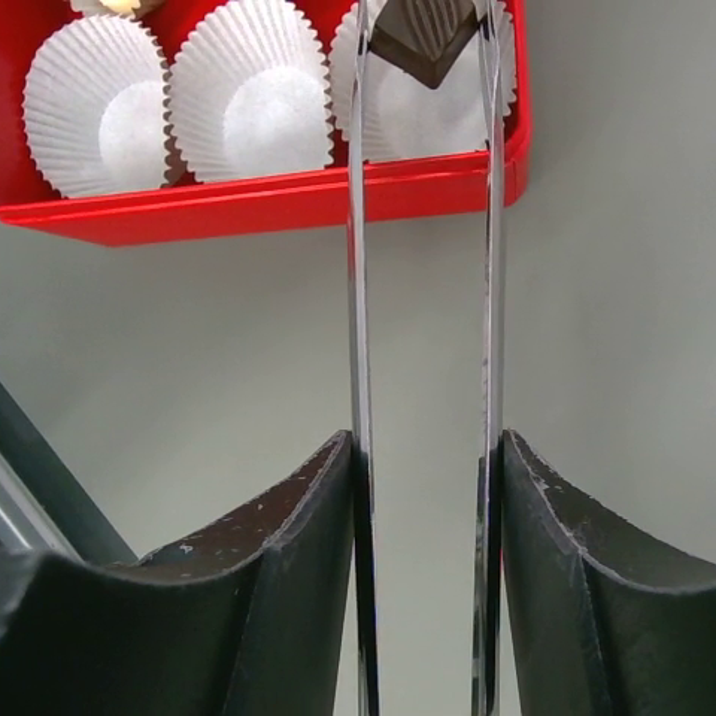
State which side of the image the red box at (6, 30) should be moved toward to align with the gripper.
right
Is the chocolate at (421, 36) on the right-hand or left-hand side of the red box at (6, 30) in this picture?
right
Would going 240 millimetres forward take the gripper's fingertips beyond the chocolate at (421, 36)?
yep
